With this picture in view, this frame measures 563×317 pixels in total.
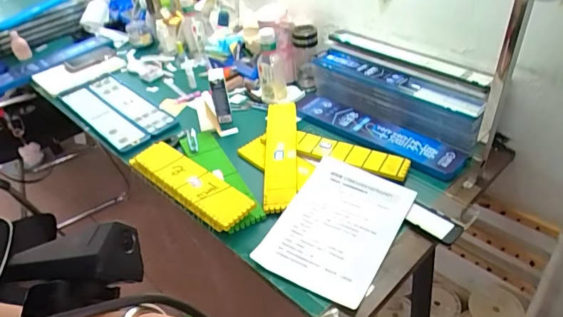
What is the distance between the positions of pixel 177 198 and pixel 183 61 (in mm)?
595

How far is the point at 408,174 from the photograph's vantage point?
93.3 cm

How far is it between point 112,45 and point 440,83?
1094 mm

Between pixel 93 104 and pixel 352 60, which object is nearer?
pixel 352 60

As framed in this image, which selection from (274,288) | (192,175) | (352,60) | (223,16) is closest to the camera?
(274,288)

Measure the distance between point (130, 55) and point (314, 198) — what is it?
37.08 inches

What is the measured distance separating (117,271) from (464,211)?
0.799 metres

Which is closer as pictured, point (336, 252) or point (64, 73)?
point (336, 252)

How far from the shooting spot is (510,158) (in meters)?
0.989

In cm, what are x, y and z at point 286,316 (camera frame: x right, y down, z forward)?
(1.9, 55.8, 151.2)

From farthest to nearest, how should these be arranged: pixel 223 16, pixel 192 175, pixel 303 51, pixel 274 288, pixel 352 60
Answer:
pixel 223 16
pixel 303 51
pixel 352 60
pixel 192 175
pixel 274 288

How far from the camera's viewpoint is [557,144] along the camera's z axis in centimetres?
93.1

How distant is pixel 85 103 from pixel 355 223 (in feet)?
2.992

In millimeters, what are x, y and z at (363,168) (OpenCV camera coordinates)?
(179, 23, 940)

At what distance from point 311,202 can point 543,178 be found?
552 millimetres

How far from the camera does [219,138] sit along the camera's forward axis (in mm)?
1108

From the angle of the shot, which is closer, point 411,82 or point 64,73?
point 411,82

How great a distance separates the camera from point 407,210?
33.56 inches

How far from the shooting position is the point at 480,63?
0.942 meters

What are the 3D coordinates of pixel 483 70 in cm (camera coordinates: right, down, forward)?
(44.6, -19.4, 94.5)

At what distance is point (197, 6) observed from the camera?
147.1 centimetres

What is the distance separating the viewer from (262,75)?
1178 millimetres

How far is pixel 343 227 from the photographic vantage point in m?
0.831
